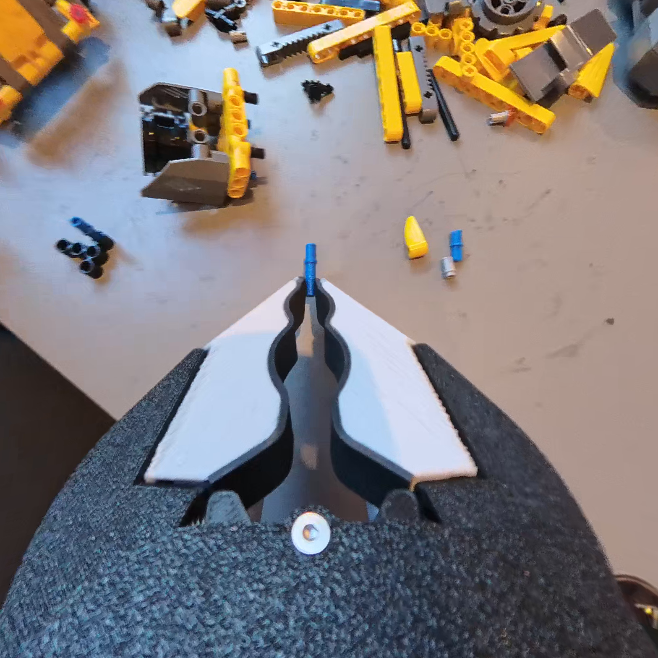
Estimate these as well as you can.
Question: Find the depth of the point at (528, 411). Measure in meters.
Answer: 0.157 meters

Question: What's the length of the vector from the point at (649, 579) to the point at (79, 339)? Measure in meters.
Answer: 0.266 meters

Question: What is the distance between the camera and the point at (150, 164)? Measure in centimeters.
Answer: 15.4 centimeters

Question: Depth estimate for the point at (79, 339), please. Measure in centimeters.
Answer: 16.0 centimeters

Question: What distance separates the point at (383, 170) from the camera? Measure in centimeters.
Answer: 18.1 centimeters

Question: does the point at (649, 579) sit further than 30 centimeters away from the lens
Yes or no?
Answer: no

